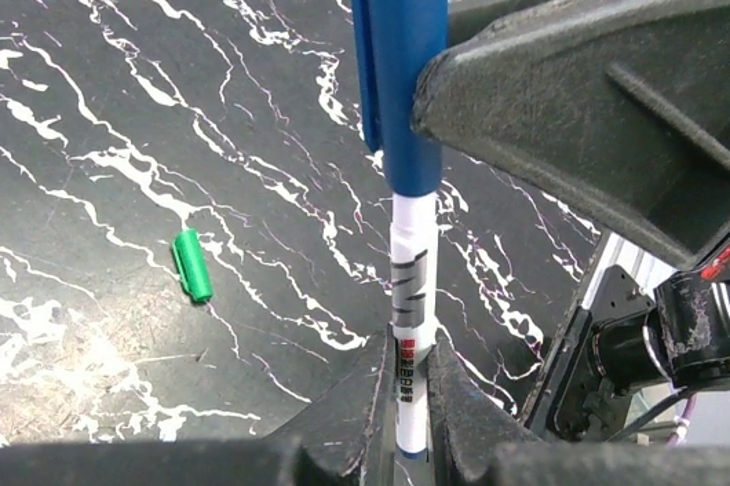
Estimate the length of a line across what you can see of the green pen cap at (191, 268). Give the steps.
True size ≈ 4.2 cm
Opposite edges: (182, 233), (201, 302)
Size in the image = sqrt((201 - 182)^2 + (302 - 233)^2) = 72 px
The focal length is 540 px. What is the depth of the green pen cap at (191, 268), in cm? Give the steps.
Depth = focal length * true size / size in the image = 540 * 4.2 / 72 = 31.5 cm
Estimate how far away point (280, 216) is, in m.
0.359
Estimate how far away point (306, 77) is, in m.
0.412
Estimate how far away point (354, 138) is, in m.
0.416
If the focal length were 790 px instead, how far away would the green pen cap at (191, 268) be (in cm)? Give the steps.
Depth = focal length * true size / size in the image = 790 * 4.2 / 72 = 46.1 cm
